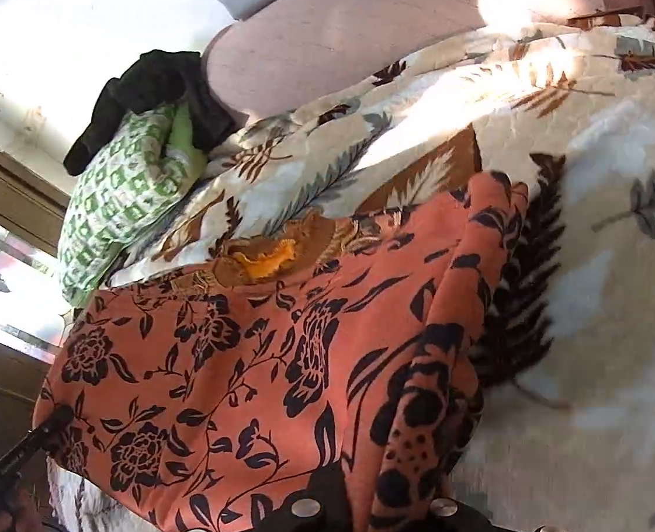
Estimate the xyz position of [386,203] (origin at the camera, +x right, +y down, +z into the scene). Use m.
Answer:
(0.054, -0.060, 0.337)

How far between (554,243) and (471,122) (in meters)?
0.167

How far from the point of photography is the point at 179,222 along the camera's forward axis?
0.605 m

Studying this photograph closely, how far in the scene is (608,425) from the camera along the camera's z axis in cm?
13.6

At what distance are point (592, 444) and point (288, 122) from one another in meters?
0.554

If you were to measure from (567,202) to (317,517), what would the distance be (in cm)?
26.5

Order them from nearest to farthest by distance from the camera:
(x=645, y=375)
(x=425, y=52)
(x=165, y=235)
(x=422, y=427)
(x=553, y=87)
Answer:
(x=422, y=427) < (x=645, y=375) < (x=553, y=87) < (x=425, y=52) < (x=165, y=235)

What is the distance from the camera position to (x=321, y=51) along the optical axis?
0.464 meters

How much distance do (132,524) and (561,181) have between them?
576mm

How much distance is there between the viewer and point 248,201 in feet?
1.589

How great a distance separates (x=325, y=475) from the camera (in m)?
0.084

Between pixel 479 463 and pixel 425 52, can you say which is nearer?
pixel 479 463

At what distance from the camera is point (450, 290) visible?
0.093 metres

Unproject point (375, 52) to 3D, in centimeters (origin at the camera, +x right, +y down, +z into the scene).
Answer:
(5.6, -30.6, 44.2)

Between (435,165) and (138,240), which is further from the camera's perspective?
(138,240)

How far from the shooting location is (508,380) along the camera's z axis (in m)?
0.190

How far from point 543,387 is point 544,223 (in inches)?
4.82

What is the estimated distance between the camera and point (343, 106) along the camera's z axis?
1.566 feet

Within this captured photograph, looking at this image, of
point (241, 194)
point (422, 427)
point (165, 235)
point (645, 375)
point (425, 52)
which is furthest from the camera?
point (165, 235)

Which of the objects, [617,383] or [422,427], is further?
[617,383]

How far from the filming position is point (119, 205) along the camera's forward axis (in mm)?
573

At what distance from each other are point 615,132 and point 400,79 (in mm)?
279

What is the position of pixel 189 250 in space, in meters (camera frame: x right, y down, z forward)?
(-0.205, -0.029, 0.508)
